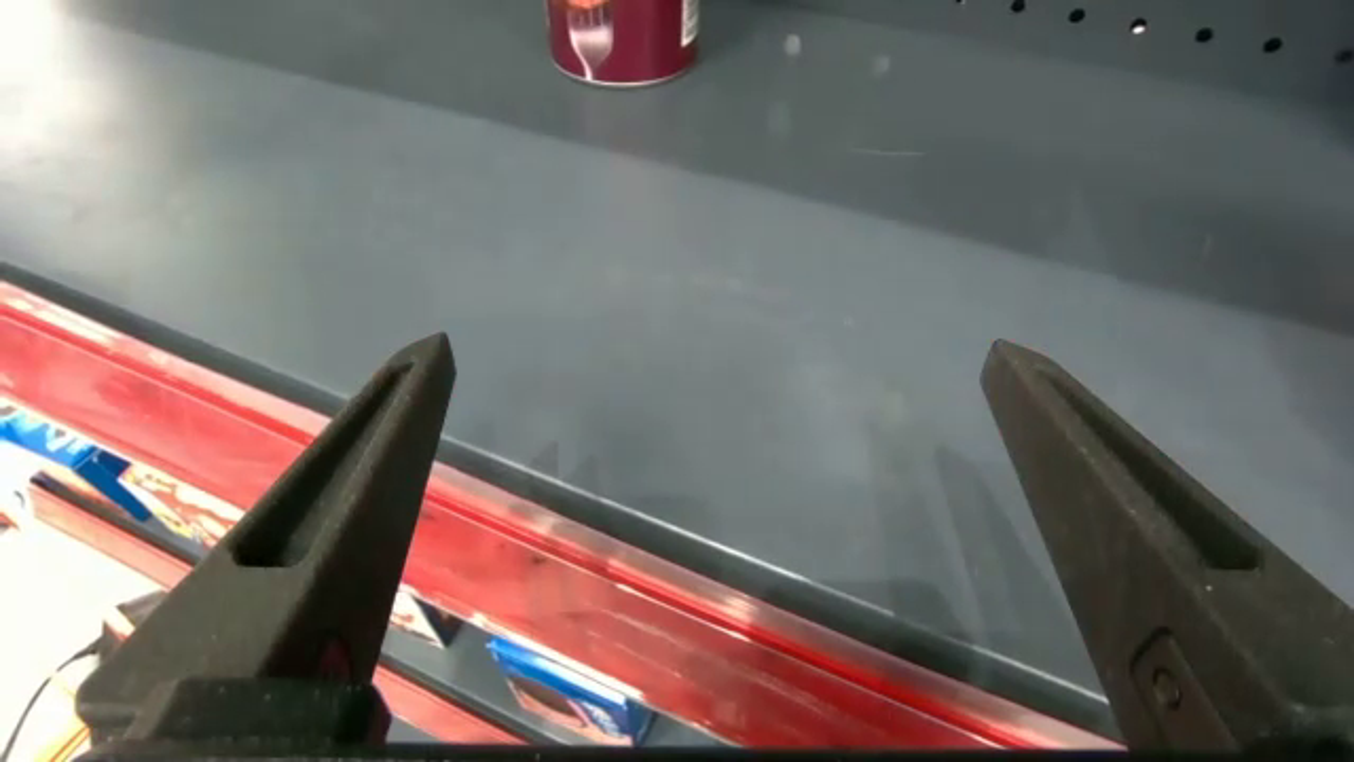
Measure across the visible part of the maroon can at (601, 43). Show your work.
Physical size ≈ 6.0 cm
Opposite edges: (549, 43), (692, 43)
Apparent size = 692 - 549 = 143 px
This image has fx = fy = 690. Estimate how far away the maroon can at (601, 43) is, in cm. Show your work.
Distance from the camera = focal length * physical size / apparent size = 690 * 6.0 / 143 = 29.0 cm
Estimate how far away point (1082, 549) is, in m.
0.09
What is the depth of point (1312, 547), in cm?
15.8
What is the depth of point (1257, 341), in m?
0.20
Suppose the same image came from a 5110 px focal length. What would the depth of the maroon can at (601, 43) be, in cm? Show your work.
Distance from the camera = focal length * physical size / apparent size = 5110 * 6.0 / 143 = 214.4 cm
